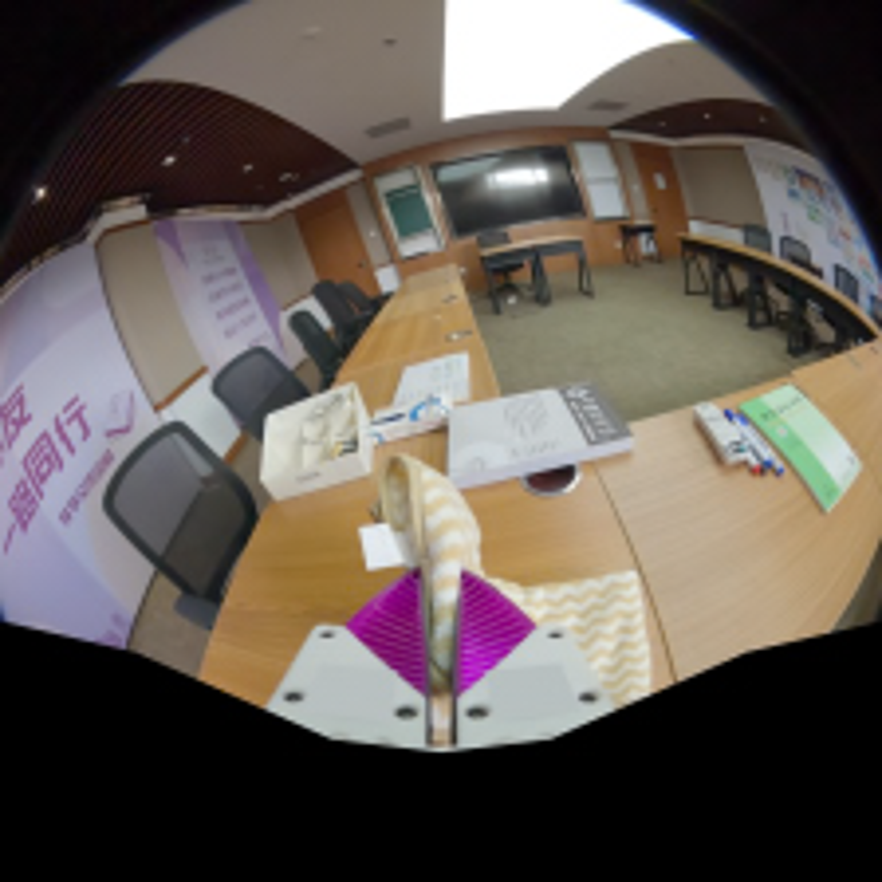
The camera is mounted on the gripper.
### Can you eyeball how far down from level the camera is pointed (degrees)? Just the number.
33

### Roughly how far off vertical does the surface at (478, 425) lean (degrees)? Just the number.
87

